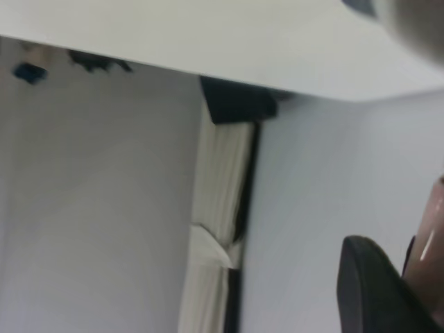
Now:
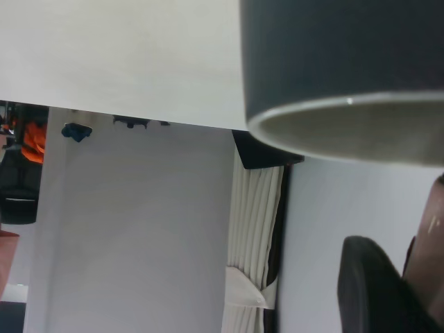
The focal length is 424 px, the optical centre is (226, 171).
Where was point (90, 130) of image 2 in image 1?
[46, 72]
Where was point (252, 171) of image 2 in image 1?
[221, 126]
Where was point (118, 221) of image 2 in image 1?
[76, 175]
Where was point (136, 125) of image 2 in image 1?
[96, 70]
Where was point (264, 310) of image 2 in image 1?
[229, 270]
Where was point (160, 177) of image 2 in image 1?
[123, 130]
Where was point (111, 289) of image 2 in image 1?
[68, 245]
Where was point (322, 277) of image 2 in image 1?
[291, 238]
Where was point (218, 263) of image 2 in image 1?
[182, 220]
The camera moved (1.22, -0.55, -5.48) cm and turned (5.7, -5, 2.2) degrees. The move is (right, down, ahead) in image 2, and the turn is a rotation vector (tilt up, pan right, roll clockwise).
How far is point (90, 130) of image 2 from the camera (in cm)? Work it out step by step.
In image 1: (46, 72)
Lens distortion: small
Corrected for the turn = (46, 72) rotated by (-5.7, 5, -2.2) degrees = (88, 124)
Shift in y = 124 - 130 = -6 px, too small to triangulate
Estimated depth ≈ 143.4 cm
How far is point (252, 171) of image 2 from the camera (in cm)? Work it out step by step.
In image 1: (221, 126)
Lens distortion: small
Corrected for the turn = (221, 126) rotated by (-5.7, 5, -2.2) degrees = (257, 168)
Shift in x = 257 - 252 = 5 px, too small to triangulate
Estimated depth ≈ 126.9 cm
